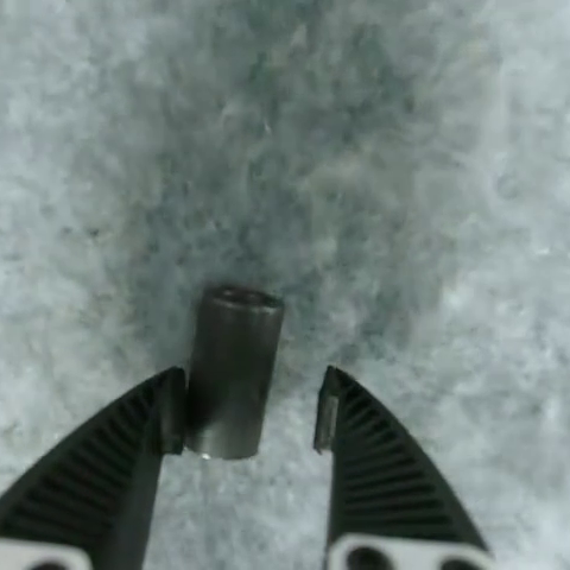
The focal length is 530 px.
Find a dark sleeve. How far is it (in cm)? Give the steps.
Position in the image: (238, 356)
Edge pixels: (214, 457), (245, 287)
Apparent span = √((245 - 214)² + (457 - 287)²) = 173 px
Real span ≈ 3.7 cm
Depth = focal length × real span / apparent span = 530 × 3.7 / 173 = 11.3 cm
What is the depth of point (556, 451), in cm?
12.8
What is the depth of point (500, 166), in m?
0.118
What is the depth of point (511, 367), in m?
0.125
